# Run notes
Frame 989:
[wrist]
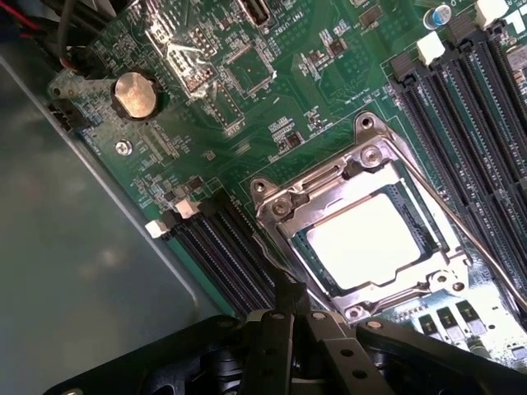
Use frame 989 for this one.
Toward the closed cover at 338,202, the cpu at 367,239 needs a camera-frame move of 0.6 inches to the left, 0.7 inches up and 0.1 inches back.
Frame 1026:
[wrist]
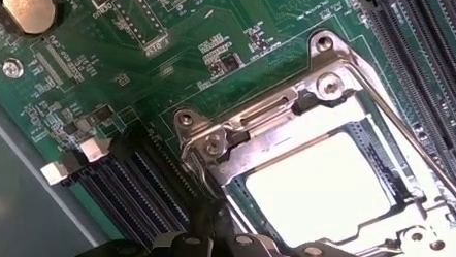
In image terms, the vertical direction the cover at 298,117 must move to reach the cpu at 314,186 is down.
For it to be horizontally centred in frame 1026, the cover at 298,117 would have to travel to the left.
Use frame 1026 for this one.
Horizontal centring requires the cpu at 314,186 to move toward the left.
